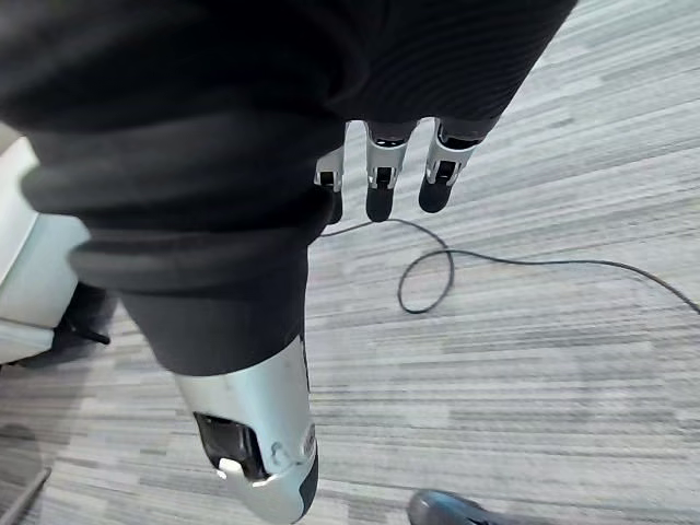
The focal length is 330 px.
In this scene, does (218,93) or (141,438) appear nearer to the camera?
(218,93)

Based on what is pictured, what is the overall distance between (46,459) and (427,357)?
1.239 metres

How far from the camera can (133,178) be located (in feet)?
0.157

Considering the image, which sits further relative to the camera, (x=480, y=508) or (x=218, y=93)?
(x=480, y=508)

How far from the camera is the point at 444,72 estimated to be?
0.225 ft

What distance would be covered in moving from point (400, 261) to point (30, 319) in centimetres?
103.4

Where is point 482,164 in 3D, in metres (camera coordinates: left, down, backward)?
(-0.297, -0.231, -0.690)

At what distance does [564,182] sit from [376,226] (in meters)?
0.364

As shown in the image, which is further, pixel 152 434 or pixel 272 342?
pixel 152 434

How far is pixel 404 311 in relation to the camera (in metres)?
0.641

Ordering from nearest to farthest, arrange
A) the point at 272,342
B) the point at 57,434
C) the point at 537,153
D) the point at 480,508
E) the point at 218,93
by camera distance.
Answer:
the point at 218,93 < the point at 272,342 < the point at 480,508 < the point at 537,153 < the point at 57,434

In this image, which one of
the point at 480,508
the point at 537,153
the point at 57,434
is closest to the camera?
the point at 480,508

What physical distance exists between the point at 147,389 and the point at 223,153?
41.72 inches

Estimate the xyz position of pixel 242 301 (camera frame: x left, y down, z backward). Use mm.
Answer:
(18, 5, -62)

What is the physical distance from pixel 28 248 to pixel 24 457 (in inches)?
28.58

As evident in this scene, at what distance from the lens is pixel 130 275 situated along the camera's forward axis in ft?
0.186

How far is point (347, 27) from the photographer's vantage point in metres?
0.050

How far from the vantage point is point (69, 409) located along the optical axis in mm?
1065

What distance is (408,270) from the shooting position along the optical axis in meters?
0.675

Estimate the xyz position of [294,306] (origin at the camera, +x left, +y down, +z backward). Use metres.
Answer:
(0.010, 0.007, -0.073)

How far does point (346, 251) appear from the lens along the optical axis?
773 mm

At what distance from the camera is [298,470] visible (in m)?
0.085

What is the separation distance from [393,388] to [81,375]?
111.7 centimetres
